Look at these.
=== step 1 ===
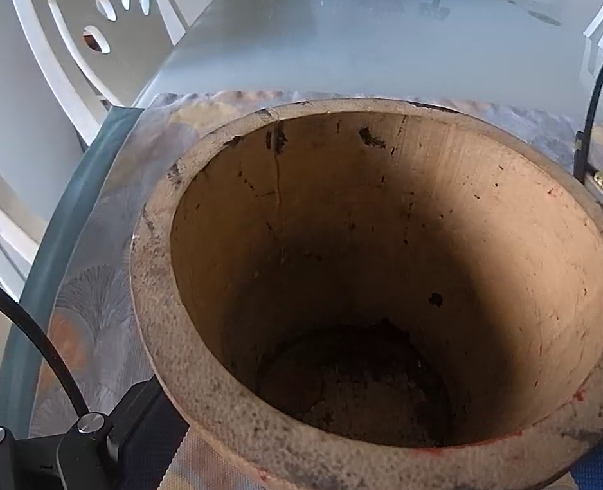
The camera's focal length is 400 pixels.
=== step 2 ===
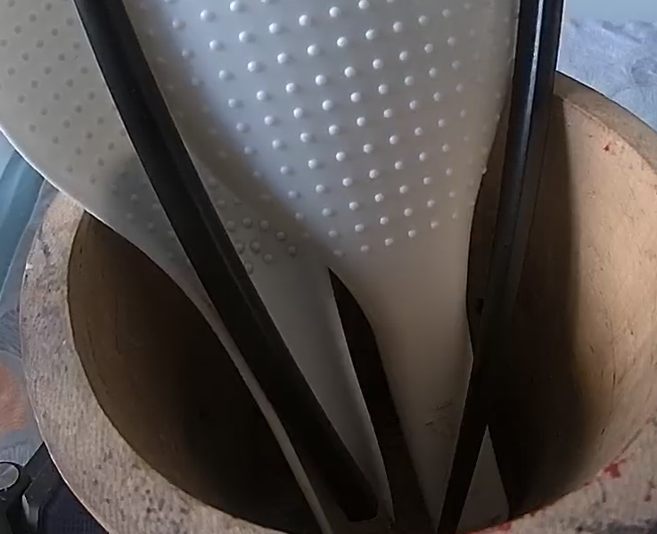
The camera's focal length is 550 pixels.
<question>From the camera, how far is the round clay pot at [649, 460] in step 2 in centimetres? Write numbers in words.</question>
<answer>Four centimetres.</answer>
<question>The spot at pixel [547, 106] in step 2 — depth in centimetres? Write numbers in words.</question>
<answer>Eight centimetres.</answer>
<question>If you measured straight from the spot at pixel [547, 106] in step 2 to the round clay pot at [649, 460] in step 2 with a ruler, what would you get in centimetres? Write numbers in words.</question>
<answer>Six centimetres.</answer>
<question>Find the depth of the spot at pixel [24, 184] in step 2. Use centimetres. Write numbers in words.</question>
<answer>Twenty-five centimetres.</answer>
